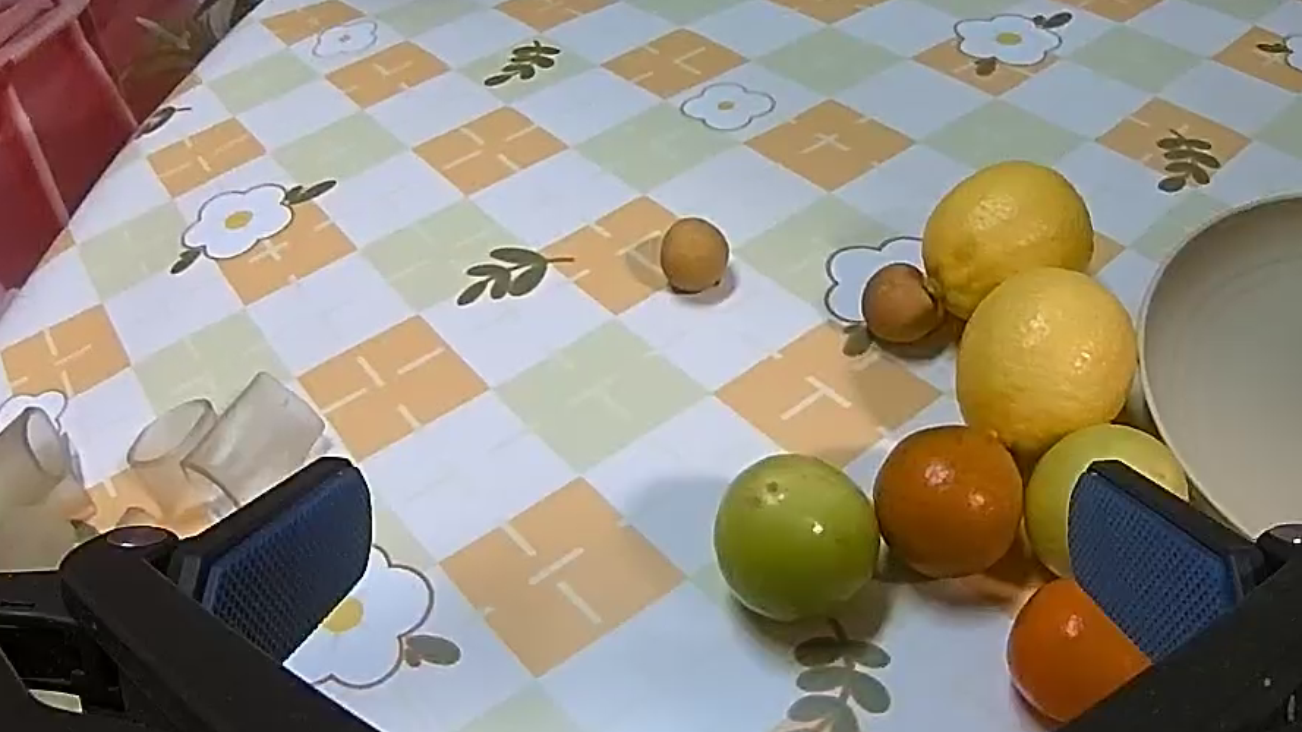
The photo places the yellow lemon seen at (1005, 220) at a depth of 361 mm.
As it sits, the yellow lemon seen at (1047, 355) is 51 mm tall.
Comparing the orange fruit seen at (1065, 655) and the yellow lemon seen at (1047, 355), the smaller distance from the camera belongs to the orange fruit.
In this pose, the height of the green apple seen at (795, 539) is 45 mm.
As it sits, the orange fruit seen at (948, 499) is 38 mm tall.
